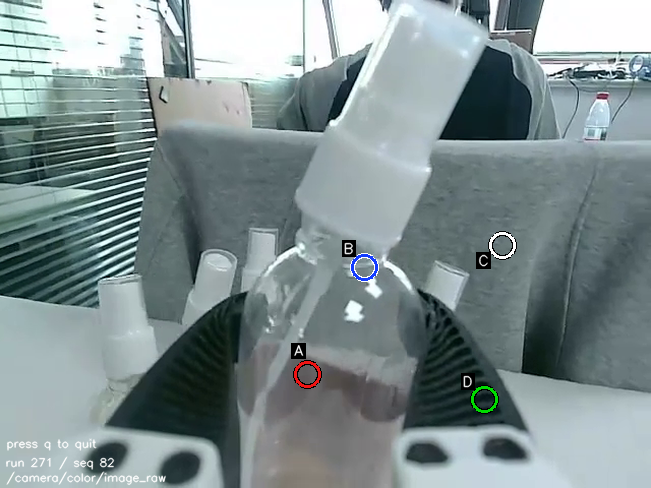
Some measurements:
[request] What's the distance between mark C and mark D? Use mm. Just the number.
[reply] 272
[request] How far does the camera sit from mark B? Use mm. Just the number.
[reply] 101
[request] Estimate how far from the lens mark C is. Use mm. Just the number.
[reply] 339
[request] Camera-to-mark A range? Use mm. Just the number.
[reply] 100
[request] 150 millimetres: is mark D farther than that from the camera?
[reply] no
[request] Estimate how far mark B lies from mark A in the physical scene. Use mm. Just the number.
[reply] 27
